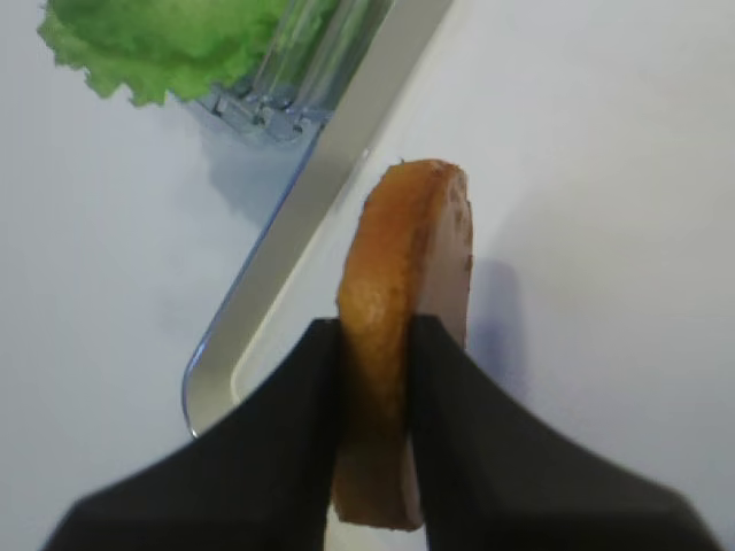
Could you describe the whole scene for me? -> A brown curved item with a paler side sits between two blurry dark gripper fingers, above a pale tray with a cream rim. Beyond the rim, a frilly green lettuce leaf is next to a clear plastic object. The surface outside the tray is a plain pale colour.
Which sits in front relative to the camera, the spot at pixel (317, 108) or the tray at (300, 218)? -> I'd say the spot at pixel (317, 108).
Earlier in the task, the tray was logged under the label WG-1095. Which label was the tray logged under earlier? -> WG-1095
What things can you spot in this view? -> I can see a brown curved item with a paler side, dark gripper fingers, a cream tray, a green lettuce leaf and a clear plastic object.
Please tell me the depth of the spot at pixel (190, 355) as seen from the camera. -> Close to 32.0 centimetres.
What depth does the camera see the lettuce at (161, 41) at? -> Estimated at 19.9 centimetres.
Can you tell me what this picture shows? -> Two dark gripper fingers are at a brown, crusty-looking curved item over a pale tray, with some green lettuce nearby.
